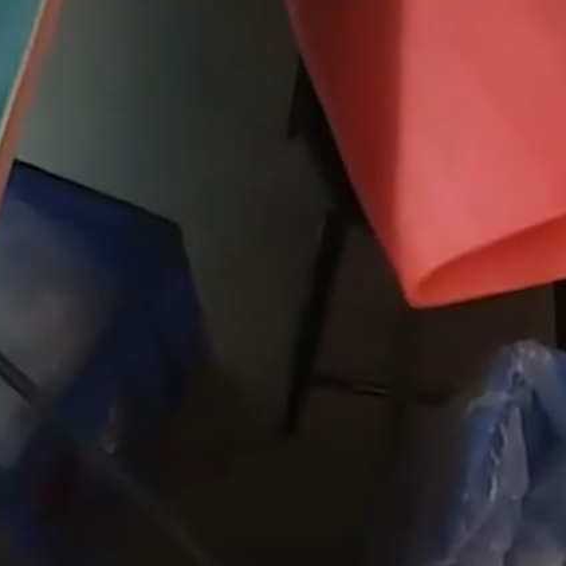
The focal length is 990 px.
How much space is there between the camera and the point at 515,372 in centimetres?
96.1

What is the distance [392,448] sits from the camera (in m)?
1.215

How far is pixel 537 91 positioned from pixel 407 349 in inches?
17.49

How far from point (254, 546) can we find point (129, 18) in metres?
0.764

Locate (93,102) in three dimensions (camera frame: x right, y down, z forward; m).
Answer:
(-0.245, -0.233, 1.310)

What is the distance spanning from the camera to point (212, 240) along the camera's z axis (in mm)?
1435

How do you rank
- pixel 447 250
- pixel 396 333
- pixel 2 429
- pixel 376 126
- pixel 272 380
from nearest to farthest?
pixel 447 250, pixel 376 126, pixel 2 429, pixel 396 333, pixel 272 380

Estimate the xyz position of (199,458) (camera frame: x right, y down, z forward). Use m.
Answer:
(-0.126, 0.263, 1.491)

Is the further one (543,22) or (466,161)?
(543,22)

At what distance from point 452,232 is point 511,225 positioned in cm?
4.8

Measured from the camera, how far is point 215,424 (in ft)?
4.898

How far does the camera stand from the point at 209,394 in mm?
1493

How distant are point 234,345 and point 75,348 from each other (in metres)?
0.508

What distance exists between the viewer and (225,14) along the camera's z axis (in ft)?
4.321

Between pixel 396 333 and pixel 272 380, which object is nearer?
pixel 396 333

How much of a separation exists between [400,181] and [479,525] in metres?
0.322

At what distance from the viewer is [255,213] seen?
1.422m

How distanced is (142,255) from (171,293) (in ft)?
0.229

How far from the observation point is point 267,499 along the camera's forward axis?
4.809 ft

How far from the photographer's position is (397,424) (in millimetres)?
1218

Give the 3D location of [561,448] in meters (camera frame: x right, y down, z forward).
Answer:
(0.298, 0.177, 1.043)

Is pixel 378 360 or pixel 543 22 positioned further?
pixel 378 360

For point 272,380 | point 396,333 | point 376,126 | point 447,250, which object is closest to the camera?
point 447,250
